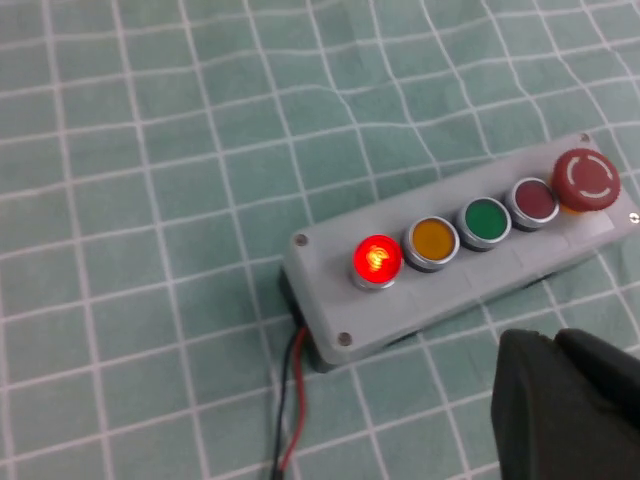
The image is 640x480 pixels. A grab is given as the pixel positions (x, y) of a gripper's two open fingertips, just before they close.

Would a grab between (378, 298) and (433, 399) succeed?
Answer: No

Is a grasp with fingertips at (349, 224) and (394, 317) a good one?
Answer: Yes

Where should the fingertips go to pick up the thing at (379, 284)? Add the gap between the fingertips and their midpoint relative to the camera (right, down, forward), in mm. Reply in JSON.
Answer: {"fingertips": [[333, 246], [414, 290]], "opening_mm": 47, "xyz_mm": [31, 11, 313]}

